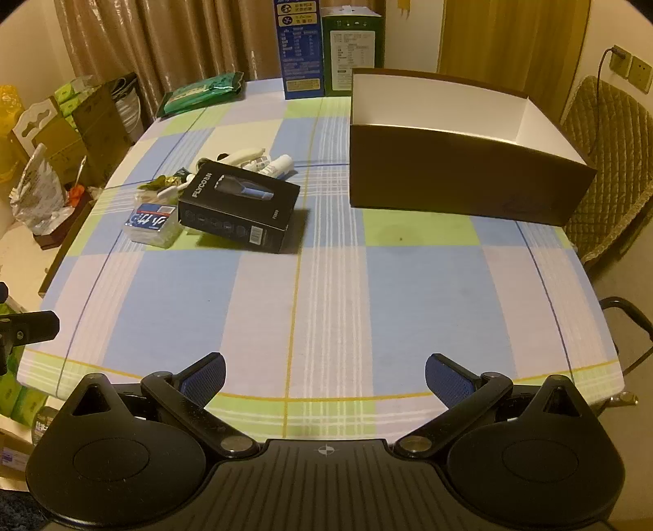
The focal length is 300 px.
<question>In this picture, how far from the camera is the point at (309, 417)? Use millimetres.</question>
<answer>Roughly 258 millimetres from the viewpoint.</answer>
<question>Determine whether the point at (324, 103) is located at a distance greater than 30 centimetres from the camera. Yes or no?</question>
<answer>yes</answer>
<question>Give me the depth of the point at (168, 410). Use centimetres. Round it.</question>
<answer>Approximately 7 centimetres.</answer>
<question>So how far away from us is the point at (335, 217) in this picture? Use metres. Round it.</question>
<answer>0.39 metres or so.</answer>
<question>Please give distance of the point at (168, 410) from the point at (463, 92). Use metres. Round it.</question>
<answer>Straight line: 0.60 metres.</answer>
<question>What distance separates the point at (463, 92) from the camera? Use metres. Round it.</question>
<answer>Close to 0.43 metres.</answer>
